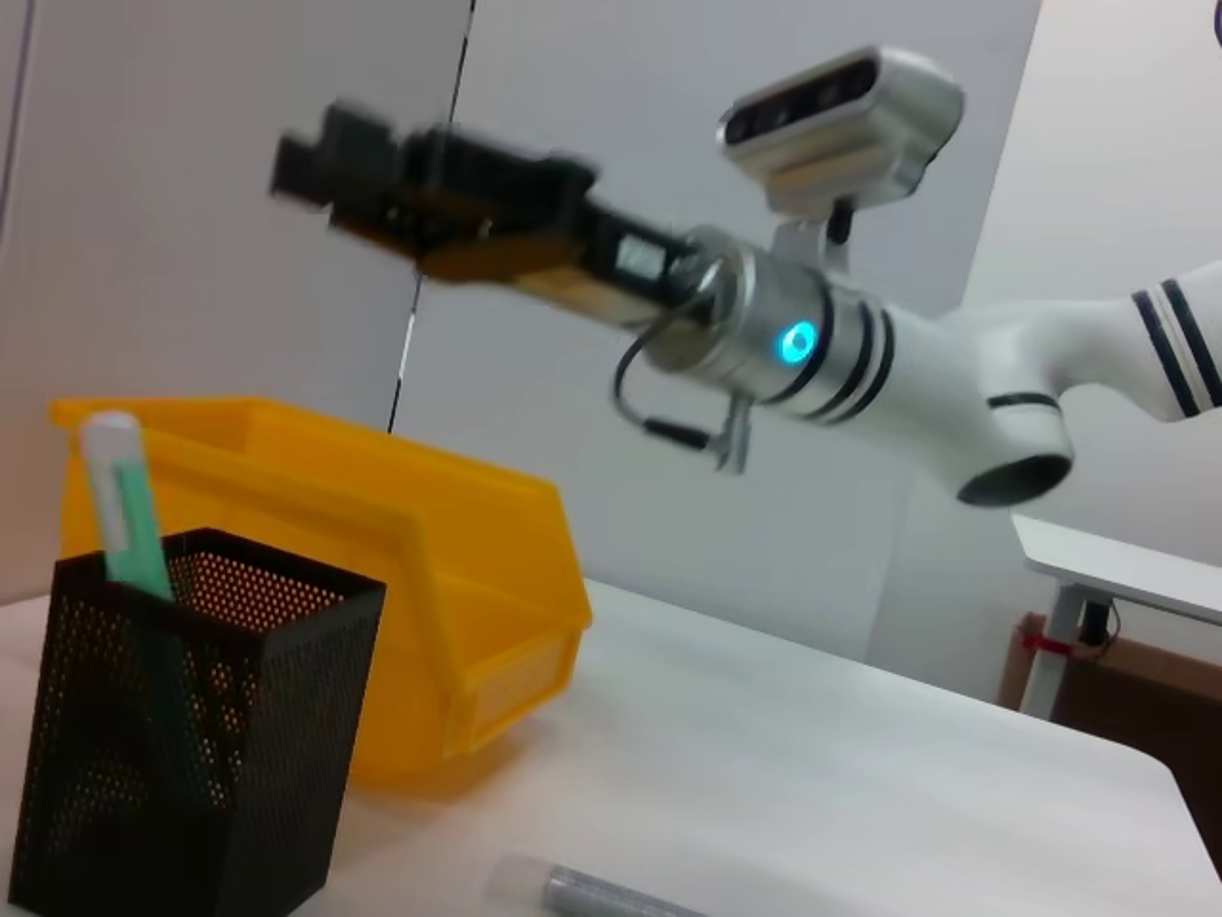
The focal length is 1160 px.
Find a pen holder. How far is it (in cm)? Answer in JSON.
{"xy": [182, 734], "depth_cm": 33.5}
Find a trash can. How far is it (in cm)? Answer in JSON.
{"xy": [411, 575], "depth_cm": 44.7}
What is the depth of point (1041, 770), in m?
0.681
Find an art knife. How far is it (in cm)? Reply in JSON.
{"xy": [121, 501], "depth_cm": 33.4}
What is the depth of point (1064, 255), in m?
2.432
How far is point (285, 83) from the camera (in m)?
0.702
